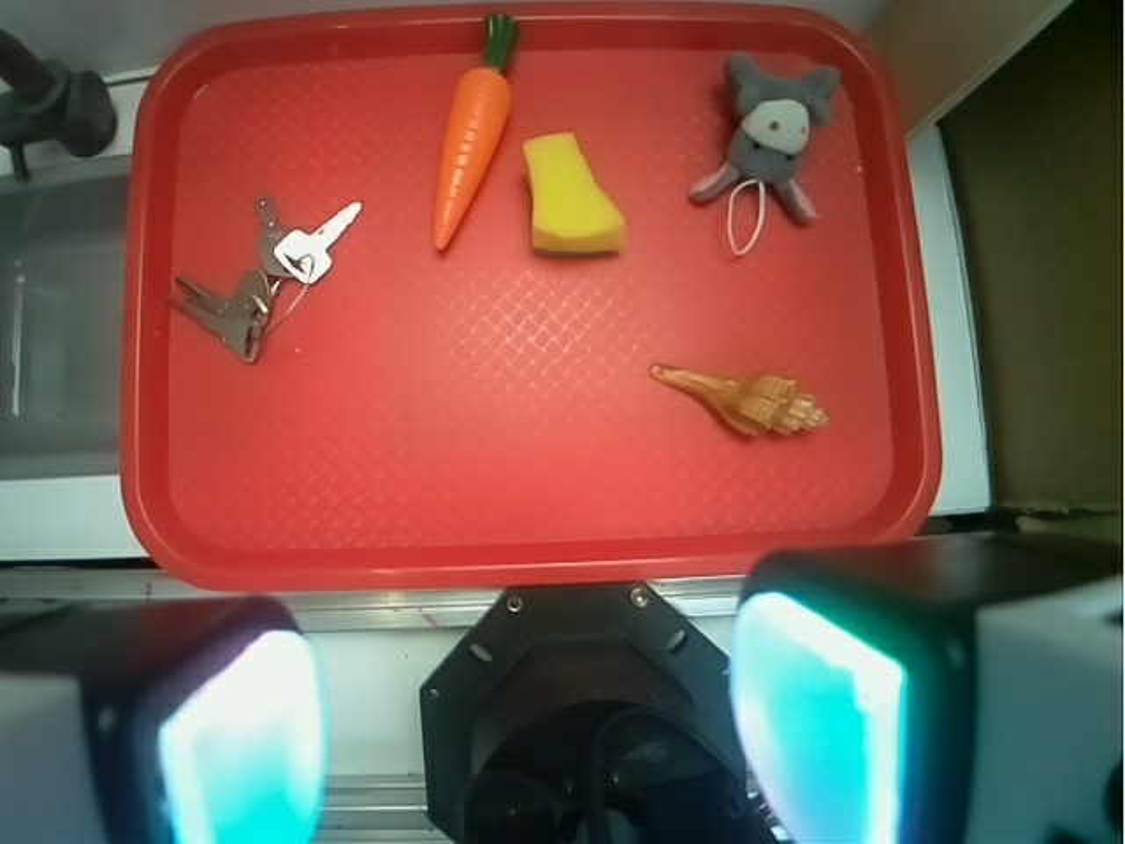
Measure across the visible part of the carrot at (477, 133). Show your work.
Physical span ≈ 2.7 cm
Edge pixels: (448, 126), (500, 139)
Span in the image = sqrt((500 - 448)^2 + (139 - 126)^2) = 54 px
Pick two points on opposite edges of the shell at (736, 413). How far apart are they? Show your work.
Physical span ≈ 2.8 cm
Edge pixels: (735, 434), (740, 378)
Span in the image = sqrt((740 - 735)^2 + (434 - 378)^2) = 56 px
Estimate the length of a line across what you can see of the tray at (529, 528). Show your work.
Physical span ≈ 41.2 cm
Edge pixels: (125, 307), (919, 280)
Span in the image = sqrt((919 - 125)^2 + (307 - 280)^2) = 794 px
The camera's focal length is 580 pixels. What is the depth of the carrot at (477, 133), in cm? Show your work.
Depth = focal length * physical span / span in the image = 580 * 2.7 / 54 = 29.0 cm
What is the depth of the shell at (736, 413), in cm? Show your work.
Depth = focal length * physical span / span in the image = 580 * 2.8 / 56 = 29.0 cm
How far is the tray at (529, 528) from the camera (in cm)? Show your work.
Depth = focal length * physical span / span in the image = 580 * 41.2 / 794 = 30.1 cm
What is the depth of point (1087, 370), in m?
0.246
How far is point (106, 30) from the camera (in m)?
0.299
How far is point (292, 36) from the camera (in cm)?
30.7
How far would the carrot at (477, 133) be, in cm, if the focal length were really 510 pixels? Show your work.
Depth = focal length * physical span / span in the image = 510 * 2.7 / 54 = 25.5 cm
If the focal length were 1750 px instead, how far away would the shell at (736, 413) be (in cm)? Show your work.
Depth = focal length * physical span / span in the image = 1750 * 2.8 / 56 = 87.5 cm
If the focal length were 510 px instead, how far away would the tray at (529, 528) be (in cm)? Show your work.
Depth = focal length * physical span / span in the image = 510 * 41.2 / 794 = 26.5 cm
